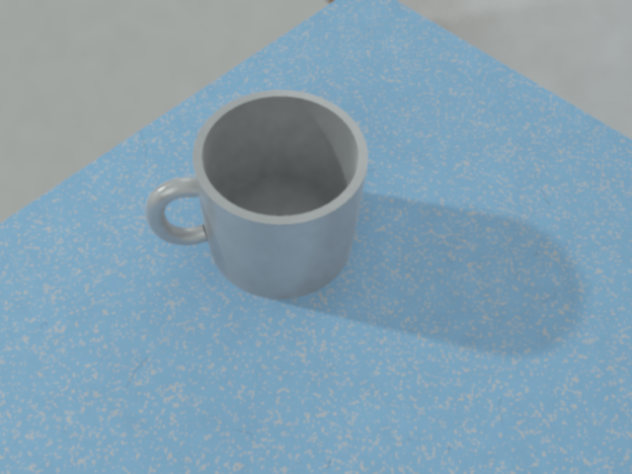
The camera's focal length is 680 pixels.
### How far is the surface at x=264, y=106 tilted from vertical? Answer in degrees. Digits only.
0

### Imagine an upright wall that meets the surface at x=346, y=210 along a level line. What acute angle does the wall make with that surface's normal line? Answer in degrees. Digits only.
90

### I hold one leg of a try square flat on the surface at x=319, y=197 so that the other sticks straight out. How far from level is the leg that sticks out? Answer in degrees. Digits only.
90

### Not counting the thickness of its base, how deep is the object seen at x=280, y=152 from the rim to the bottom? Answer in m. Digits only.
0.065

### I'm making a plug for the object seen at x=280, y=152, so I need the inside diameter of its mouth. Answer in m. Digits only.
0.076

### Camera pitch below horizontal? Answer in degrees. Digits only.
56

